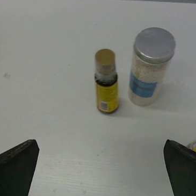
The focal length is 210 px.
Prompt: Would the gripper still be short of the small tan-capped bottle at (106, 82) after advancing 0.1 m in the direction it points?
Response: yes

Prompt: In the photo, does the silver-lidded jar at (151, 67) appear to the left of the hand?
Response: no

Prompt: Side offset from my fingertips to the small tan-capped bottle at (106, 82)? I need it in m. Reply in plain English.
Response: The lateral shift required before the jaws line up with the small tan-capped bottle at (106, 82) is 0.008 m right.

